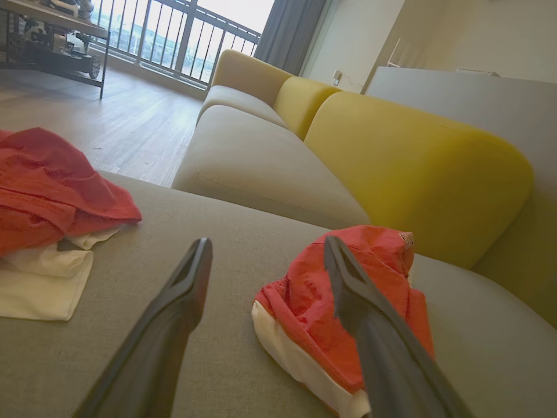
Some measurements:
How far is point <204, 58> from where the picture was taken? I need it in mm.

~3222 mm

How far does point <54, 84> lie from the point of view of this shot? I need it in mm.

~1757 mm

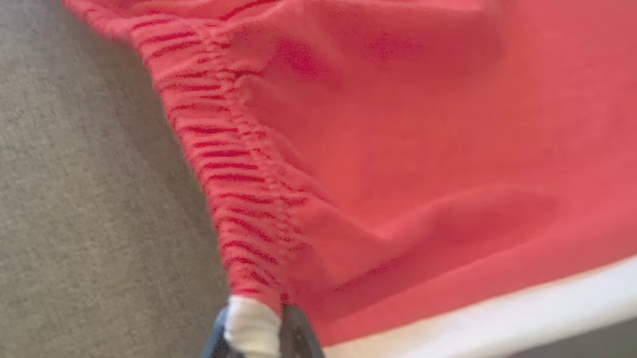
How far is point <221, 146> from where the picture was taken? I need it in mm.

~129 mm

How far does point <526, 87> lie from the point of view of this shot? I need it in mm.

~228 mm

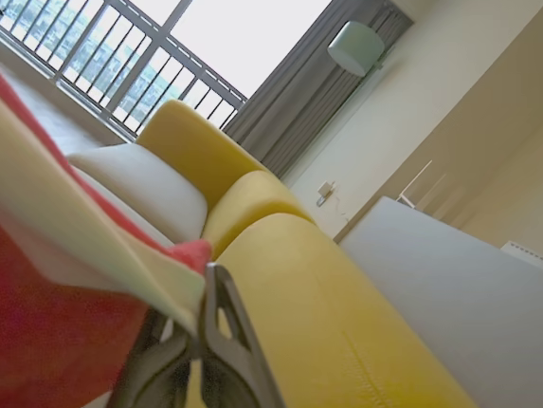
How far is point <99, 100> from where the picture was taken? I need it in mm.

~3275 mm

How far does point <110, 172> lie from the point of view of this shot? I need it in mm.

~1572 mm

